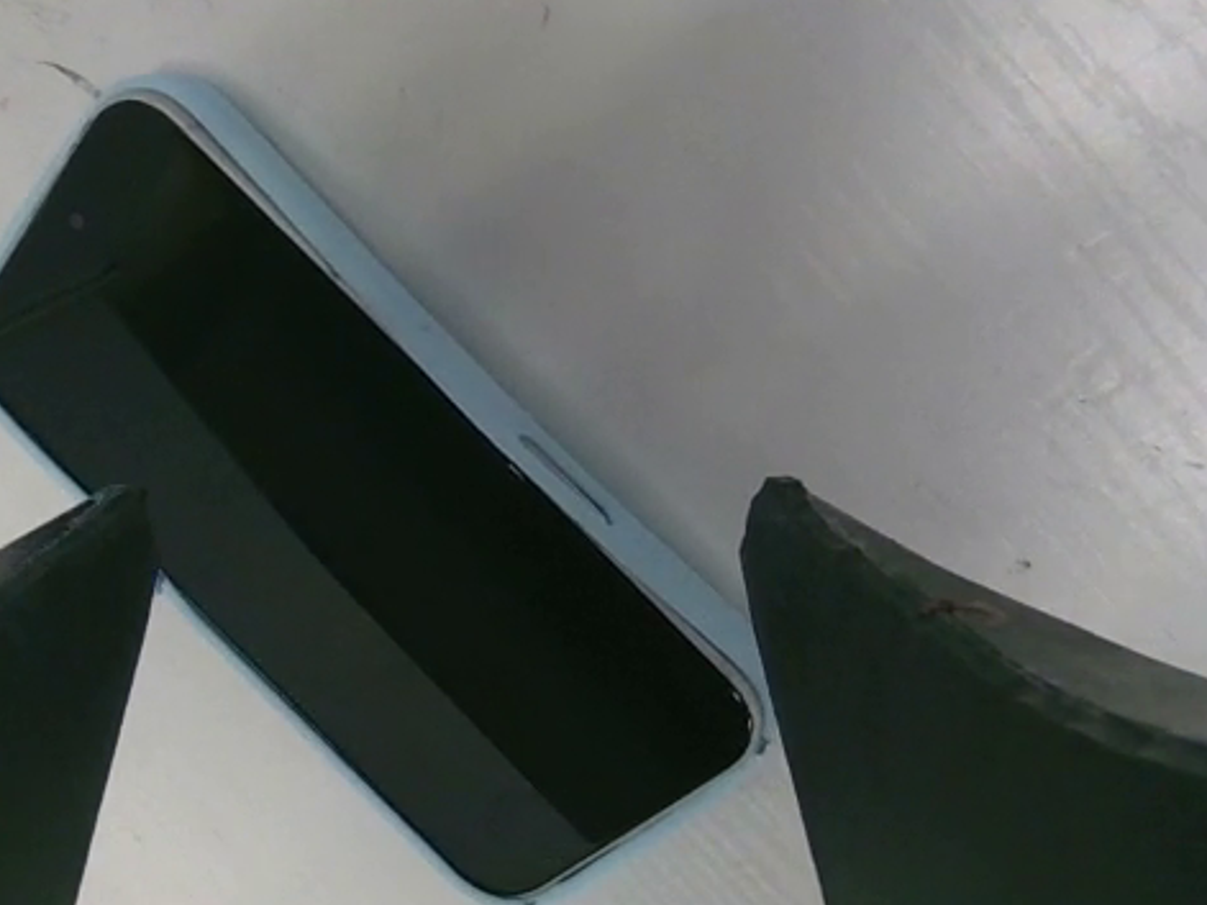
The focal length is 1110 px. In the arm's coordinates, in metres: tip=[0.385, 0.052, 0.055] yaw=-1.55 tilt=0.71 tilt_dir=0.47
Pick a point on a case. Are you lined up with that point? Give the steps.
Case: at (559, 467)
Where the gripper would land, going straight down: (539, 418)
Gap right in the picture ≈ 0.004 m
Gap up in the picture ≈ -0.008 m
Picture right, in the arm's axes = (cos(yaw), sin(yaw)) = (cos(-1.55), sin(-1.55)) = (0.021, -1.000)
Picture up, in the arm's axes = (-sin(yaw), cos(yaw)) = (1.000, 0.021)
Move = gap right × picture right + gap up × picture up = 0.004 × (0.021, -1.000) + (-0.008) × (1.000, 0.021) = (-0.008, -0.004) m
Goal = tip + move = (0.385, 0.052) + (-0.008, -0.004) = (0.377, 0.048) m
Length of the move = √((-0.008)² + (-0.004)²) = 0.009 m
Lined up (within 0.02 m)? 0.009 < 0.02, so yes
